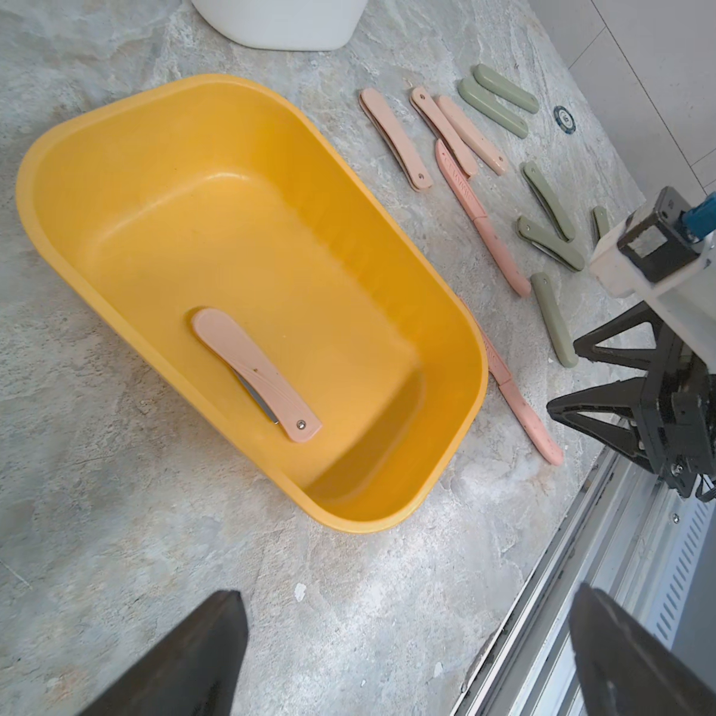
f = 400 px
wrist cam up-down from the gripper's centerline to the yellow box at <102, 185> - 76 mm up
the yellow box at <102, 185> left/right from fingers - 164 mm left
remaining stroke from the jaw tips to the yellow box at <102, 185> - 170 mm
